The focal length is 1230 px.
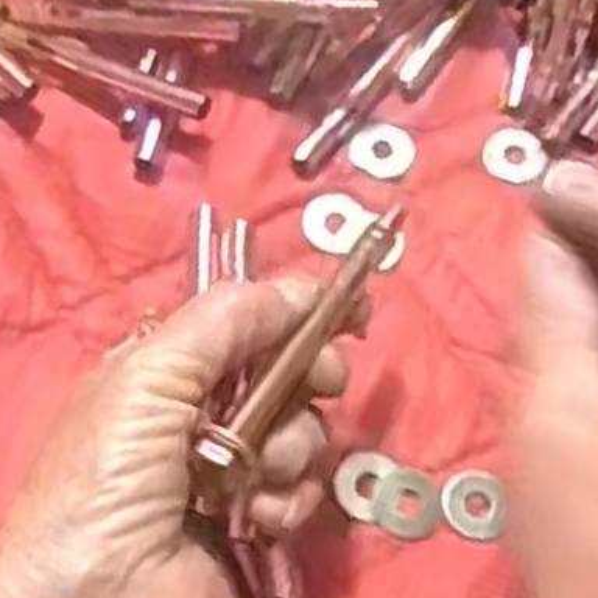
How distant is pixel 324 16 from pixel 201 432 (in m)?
0.180

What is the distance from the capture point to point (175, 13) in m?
0.429

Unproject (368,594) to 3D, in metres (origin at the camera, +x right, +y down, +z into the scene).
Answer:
(0.021, 0.091, 0.379)

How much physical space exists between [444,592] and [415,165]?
0.501 feet

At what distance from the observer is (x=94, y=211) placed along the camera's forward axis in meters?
0.425

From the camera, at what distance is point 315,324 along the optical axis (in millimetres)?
334

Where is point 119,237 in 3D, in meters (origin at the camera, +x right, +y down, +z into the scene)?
(-0.062, -0.021, 0.423)

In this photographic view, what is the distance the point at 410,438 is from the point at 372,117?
4.76 inches

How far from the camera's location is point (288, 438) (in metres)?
0.327

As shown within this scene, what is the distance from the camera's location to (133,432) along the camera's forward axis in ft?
0.988

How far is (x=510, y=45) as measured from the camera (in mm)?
462

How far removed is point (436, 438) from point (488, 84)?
140mm

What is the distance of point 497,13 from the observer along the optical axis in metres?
0.463

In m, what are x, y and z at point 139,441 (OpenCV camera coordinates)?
(-0.039, 0.035, 0.301)

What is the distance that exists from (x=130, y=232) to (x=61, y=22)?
0.090 metres

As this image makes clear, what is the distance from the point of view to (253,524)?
1.069 ft

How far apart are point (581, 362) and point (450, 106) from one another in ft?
0.556

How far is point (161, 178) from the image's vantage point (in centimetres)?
43.0
